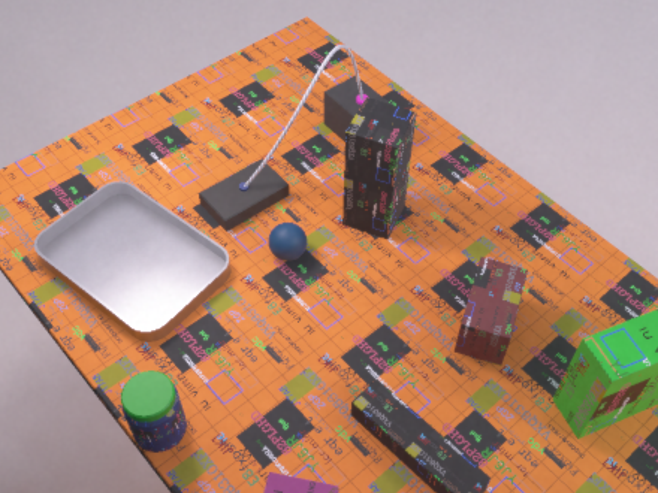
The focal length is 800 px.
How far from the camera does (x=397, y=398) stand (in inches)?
39.50

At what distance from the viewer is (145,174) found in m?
1.286

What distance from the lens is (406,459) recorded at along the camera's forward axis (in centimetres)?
97.8

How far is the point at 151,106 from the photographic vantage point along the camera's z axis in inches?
54.40

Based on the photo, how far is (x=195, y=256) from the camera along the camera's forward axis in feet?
3.883

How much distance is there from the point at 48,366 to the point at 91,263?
0.889m

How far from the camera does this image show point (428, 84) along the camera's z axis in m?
2.595

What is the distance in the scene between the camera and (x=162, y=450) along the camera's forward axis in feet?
3.258

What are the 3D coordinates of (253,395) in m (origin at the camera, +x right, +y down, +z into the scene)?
(-0.098, 0.194, 1.050)

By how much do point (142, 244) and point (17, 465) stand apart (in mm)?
884

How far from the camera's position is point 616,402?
957 millimetres

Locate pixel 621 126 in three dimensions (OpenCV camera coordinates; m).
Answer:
(0.928, -0.382, 2.484)

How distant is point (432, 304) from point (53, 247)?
562 millimetres

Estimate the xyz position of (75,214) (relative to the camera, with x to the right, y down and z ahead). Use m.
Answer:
(-0.378, -0.048, 1.211)

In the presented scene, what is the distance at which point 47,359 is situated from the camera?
1.969 metres

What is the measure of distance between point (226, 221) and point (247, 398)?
11.08 inches

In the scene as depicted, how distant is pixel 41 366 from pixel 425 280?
3.853 ft
